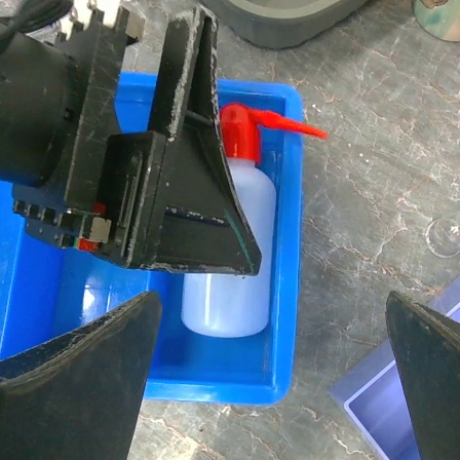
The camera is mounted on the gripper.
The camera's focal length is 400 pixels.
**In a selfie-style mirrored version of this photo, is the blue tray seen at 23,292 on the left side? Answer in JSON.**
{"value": "no"}

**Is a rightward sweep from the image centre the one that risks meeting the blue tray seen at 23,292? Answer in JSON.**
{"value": "no"}

